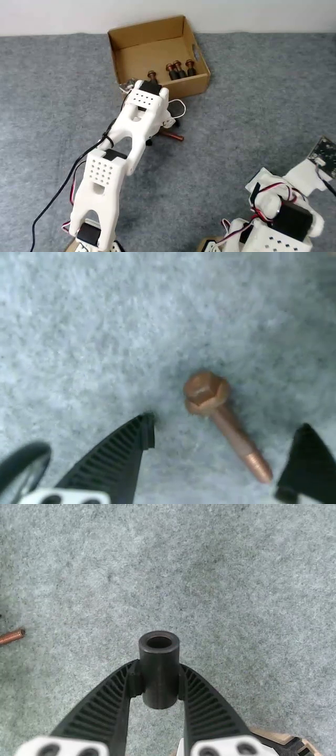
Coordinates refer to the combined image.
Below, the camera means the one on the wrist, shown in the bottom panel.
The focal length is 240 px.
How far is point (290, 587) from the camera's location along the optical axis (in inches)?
8.66

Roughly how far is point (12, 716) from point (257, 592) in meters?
0.292

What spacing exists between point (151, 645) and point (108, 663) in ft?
0.446

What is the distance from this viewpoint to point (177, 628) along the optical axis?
23.6 cm

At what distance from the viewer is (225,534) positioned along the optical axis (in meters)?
0.231

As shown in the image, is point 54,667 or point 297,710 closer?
point 297,710

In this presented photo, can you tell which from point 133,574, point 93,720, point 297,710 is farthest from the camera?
point 133,574

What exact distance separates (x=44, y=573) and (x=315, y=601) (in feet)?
0.906

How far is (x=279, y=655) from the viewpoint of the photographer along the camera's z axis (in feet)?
0.720

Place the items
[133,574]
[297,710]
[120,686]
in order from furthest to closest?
1. [133,574]
2. [297,710]
3. [120,686]

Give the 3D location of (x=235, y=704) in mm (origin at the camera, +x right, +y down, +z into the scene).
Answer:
(60, 70, 225)

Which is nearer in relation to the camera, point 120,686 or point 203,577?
point 120,686

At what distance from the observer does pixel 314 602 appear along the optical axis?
8.52 inches

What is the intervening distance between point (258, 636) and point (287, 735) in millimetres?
93

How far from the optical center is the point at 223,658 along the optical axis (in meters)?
0.228

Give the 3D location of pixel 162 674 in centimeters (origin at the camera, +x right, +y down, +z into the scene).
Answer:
(-0.5, 2.1, 11.5)

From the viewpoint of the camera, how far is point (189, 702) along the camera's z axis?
0.101m

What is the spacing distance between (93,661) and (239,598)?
0.161m

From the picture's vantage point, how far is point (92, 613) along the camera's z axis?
250 millimetres

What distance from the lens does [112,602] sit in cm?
24.7

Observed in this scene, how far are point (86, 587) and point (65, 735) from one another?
20.0 centimetres

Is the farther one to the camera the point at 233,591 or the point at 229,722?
the point at 233,591

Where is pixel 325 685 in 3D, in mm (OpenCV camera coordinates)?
(136, 49, 212)
